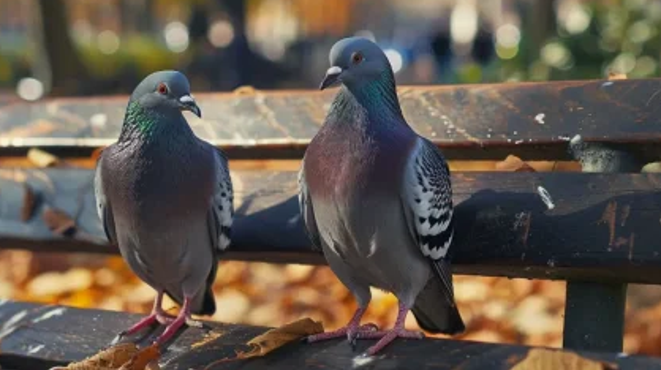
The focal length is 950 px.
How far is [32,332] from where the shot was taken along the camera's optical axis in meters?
2.44

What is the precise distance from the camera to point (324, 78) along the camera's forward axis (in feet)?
7.00

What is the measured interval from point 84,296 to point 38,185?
4.15 feet

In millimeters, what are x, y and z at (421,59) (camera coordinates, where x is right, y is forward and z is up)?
(2797, 29219, 3867)

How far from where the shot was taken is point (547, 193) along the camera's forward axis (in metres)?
2.22

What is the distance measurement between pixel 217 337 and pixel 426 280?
0.52 metres

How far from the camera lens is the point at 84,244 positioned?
290 cm

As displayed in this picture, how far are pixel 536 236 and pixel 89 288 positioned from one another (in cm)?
266

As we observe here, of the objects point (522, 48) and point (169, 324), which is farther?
point (522, 48)

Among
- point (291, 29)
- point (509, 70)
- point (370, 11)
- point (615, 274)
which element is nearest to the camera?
point (615, 274)

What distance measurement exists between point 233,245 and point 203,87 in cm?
1437

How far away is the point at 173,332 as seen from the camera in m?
2.39

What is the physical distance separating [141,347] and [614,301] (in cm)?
112

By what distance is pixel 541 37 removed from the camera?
38.4 feet

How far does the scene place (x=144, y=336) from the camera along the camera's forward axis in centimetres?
242

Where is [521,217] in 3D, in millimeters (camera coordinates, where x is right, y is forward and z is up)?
(446, 2224, -76)

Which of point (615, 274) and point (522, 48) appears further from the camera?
point (522, 48)

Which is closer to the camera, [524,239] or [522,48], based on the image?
[524,239]

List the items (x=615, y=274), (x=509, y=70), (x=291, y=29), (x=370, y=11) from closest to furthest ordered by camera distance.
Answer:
(x=615, y=274), (x=509, y=70), (x=291, y=29), (x=370, y=11)

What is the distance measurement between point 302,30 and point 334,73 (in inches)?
1766

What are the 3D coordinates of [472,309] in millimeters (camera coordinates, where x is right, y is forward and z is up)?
(595, 3998, -522)

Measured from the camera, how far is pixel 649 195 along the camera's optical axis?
6.89ft

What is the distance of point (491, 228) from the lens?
2269 millimetres
